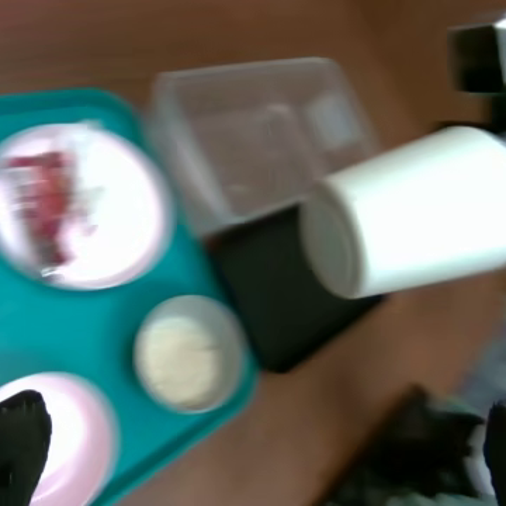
Give me the side offset to the round plate at x=108, y=236, measured from the fingertips. Roughly is fine. Tell me briefly. -> 174mm left to line up with the round plate at x=108, y=236.
If the gripper moves 300mm in the direction it points, is it still short of the round plate at x=108, y=236, or not? (Y/N) -> Y
